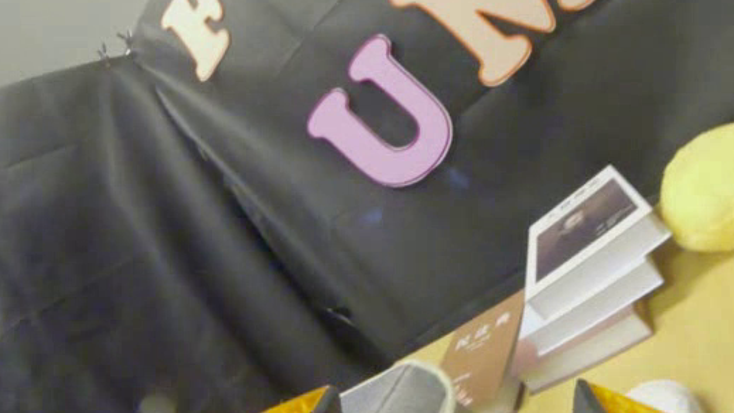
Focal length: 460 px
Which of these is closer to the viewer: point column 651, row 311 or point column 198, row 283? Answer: Point column 651, row 311
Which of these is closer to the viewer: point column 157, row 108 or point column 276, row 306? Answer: Point column 276, row 306
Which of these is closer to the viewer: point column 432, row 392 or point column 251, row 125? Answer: Point column 432, row 392
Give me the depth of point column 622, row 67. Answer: 72.3 cm
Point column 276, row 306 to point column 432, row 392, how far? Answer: 80.0 cm
